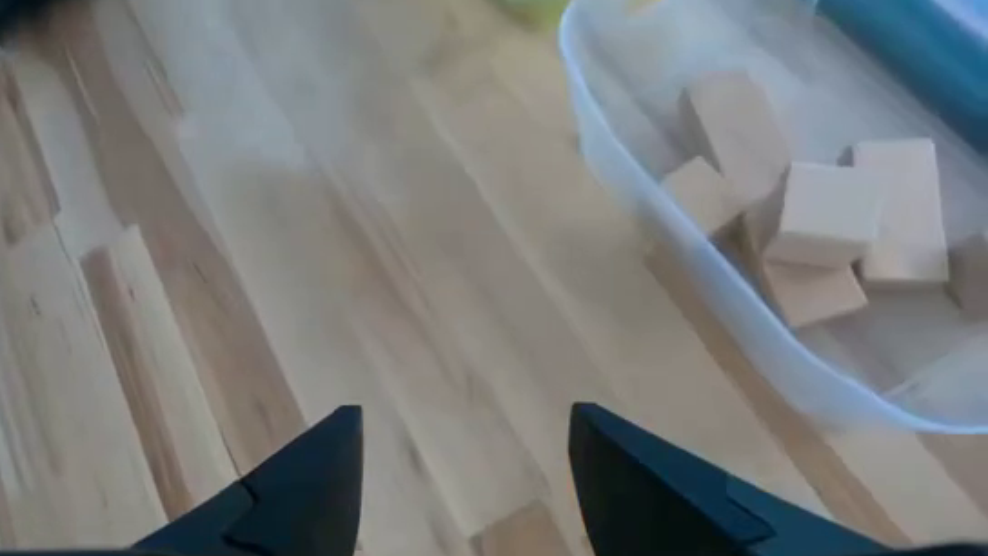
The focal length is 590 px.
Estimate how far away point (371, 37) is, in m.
0.345
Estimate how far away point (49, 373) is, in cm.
34.0
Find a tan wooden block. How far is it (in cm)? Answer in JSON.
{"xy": [905, 260], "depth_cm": 23.1}
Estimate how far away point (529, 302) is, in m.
0.283
